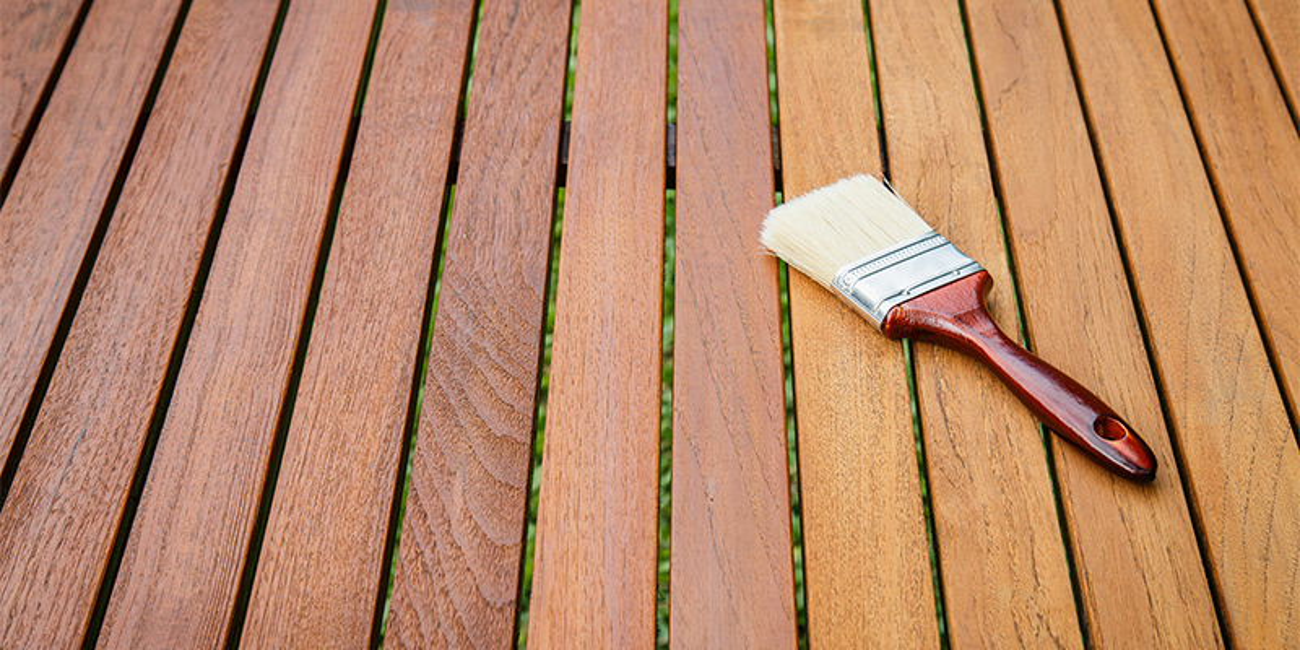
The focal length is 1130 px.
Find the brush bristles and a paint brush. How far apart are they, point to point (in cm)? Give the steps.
Brush bristles: pixel (839, 226), depth ~ 51.1 cm
Paint brush: pixel (936, 303), depth ~ 48.3 cm
Gap across the image ~ 5.1 cm
Depth gap = 51.1 - 48.3 = 2.8 cm
Total distance = sqrt(gap across the image**2 + depth gap**2) = sqrt(5.1**2 + 2.8**2) = 5.8 cm
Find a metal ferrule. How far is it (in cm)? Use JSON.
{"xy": [901, 275], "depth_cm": 49.3}
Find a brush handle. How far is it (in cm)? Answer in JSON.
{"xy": [1021, 372], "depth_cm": 46.0}
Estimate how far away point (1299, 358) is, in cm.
48.9
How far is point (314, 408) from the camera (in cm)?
47.8
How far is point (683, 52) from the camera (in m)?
0.603
